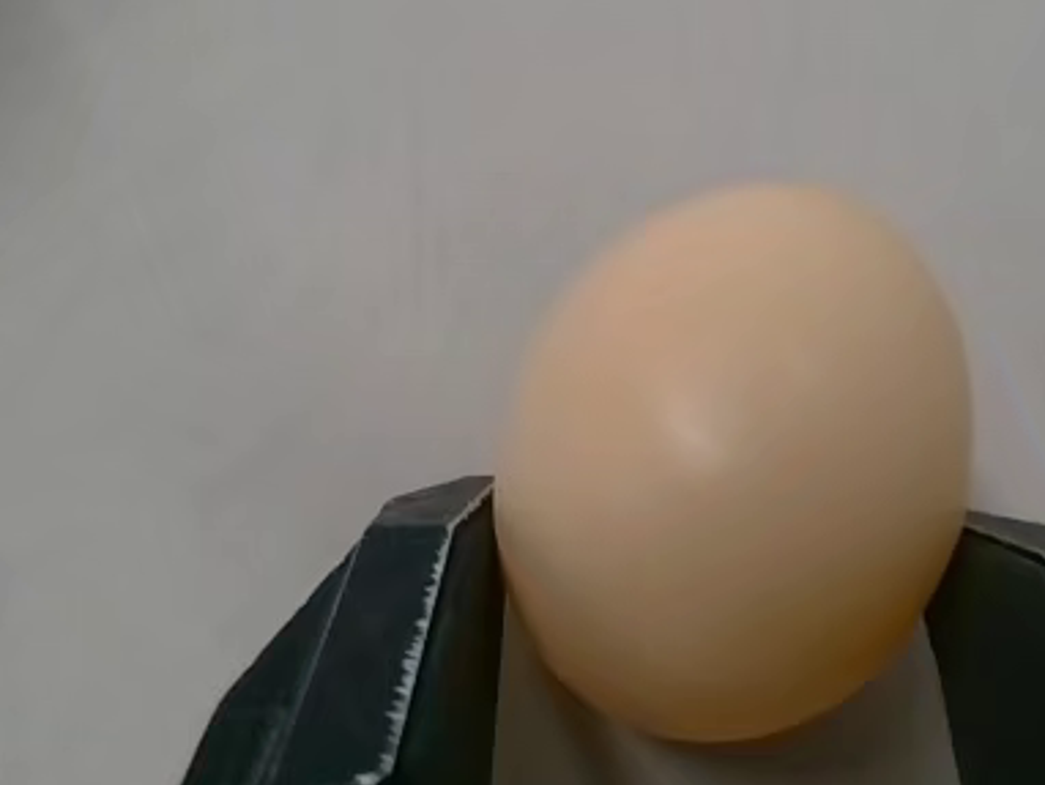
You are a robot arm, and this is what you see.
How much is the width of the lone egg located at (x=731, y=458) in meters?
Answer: 0.038 m
